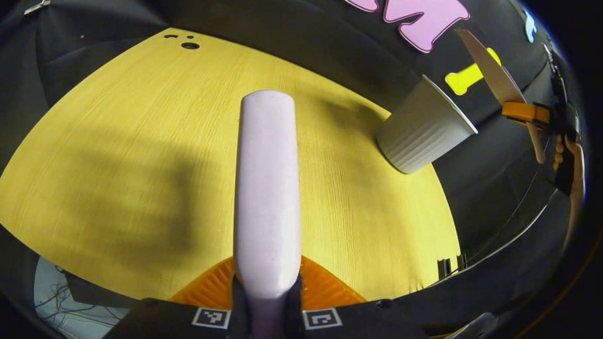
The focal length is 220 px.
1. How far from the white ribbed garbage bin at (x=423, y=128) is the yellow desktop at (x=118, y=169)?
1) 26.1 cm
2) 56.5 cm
2
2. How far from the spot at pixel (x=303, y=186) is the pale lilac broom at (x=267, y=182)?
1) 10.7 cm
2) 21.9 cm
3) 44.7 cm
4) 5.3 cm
2
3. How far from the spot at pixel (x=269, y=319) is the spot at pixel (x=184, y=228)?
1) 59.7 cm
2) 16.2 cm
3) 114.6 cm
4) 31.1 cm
2
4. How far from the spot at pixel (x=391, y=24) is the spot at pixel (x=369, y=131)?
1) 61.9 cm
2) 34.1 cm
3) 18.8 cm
2
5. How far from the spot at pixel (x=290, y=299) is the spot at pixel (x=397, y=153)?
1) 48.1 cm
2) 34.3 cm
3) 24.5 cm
1
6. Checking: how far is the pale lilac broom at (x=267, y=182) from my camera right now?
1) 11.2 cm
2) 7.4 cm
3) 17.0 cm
1
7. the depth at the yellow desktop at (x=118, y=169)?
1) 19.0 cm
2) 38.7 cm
1
